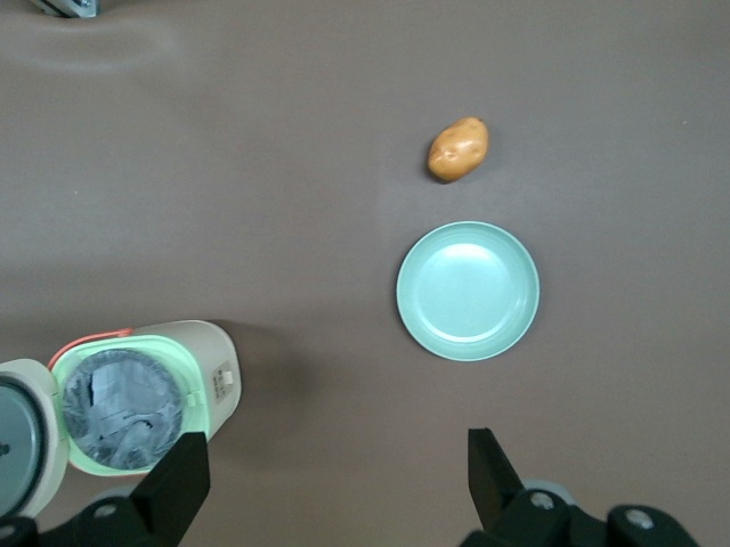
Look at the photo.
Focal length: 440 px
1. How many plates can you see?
Just one.
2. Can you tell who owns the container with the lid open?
No, I can't tell who owns it just by looking.
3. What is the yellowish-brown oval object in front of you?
It looks like a potato.
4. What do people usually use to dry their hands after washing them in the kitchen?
A towel.
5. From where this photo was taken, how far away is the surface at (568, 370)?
Around 63.9 cm.
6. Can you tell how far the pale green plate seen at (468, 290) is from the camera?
That's 63.1 cm.
